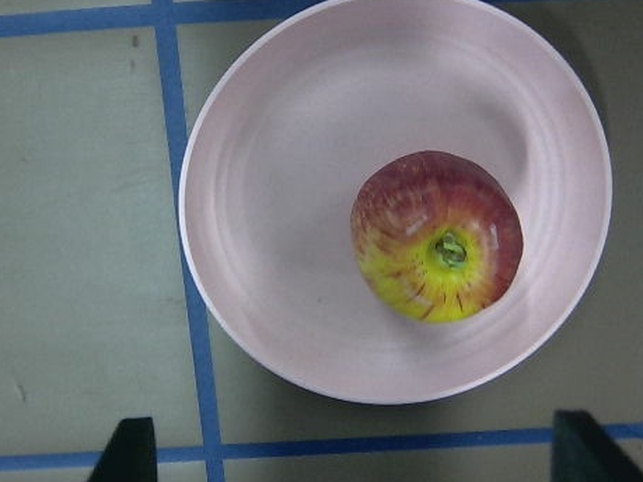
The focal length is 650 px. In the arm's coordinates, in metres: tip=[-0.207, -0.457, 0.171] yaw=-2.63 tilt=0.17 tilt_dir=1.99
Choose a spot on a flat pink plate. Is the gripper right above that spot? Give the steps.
Flat pink plate: at (266, 182)
Spot straight below the gripper: (328, 220)
Offset right in the image ≈ -0.030 m
Offset up in the image ≈ 0.020 m
Image right, in the arm's axes = (cos(yaw), sin(yaw)) = (cos(-2.63), sin(-2.63)) = (-0.872, -0.490)
Image up, in the arm's axes = (-sin(yaw), cos(yaw)) = (0.490, -0.872)
Move = offset right × image right + offset up × image up = -0.030 × (-0.872, -0.490) + 0.020 × (0.490, -0.872) = (0.036, -0.003) m
Goal = tip + move = (-0.207, -0.457) + (0.036, -0.003) = (-0.171, -0.460) m
Length of the move = √(0.036² + (-0.003)²) = 0.036 m
Lined up (within 0.02 m)? 0.036 ≥ 0.02, so no
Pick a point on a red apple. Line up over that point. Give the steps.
Red apple: at (439, 237)
Spot straight below the gripper: (328, 220)
Offset right in the image ≈ 0.041 m
Offset up in the image ≈ 0.015 m, ignoring height (the point only appears below the landing spot because of the viewpoint)
Image right, in the arm's axes = (cos(yaw), sin(yaw)) = (cos(-2.63), sin(-2.63)) = (-0.872, -0.490)
Image up, in the arm's axes = (-sin(yaw), cos(yaw)) = (0.490, -0.872)
Move = offset right × image right + offset up × image up = 0.041 × (-0.872, -0.490) + 0.015 × (0.490, -0.872) = (-0.028, -0.033) m
Goal = tip + move = (-0.207, -0.457) + (-0.028, -0.033) = (-0.235, -0.490) m
Length of the move = √((-0.028)² + (-0.033)²) = 0.043 m
Lined up before the move (within 0.02 m)? 0.043 ≥ 0.02, so no
